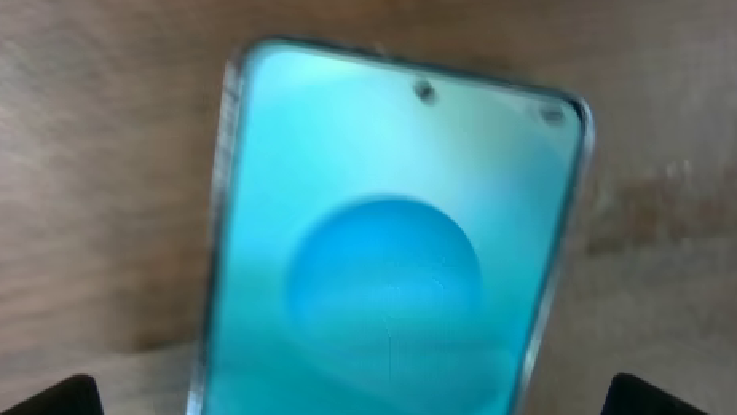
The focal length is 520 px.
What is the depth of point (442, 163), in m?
0.11
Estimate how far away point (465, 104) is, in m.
0.11
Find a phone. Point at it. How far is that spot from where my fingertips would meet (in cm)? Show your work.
Where the fingertips would meet: at (352, 403), depth ≈ 9.5 cm
Phone: at (399, 165), depth ≈ 10.8 cm
Forward = object depth - fingertip depth = 10.8 - 9.5 = 1.3 cm
Right of the fingertips ≈ 1.0 cm
Down from the fingertips ≈ -4.5 cm
Distance = √(forward² + right² + down²) = √(1.3² + 1.0² + (-4.5)²) = 4.8 cm
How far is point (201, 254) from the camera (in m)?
0.11
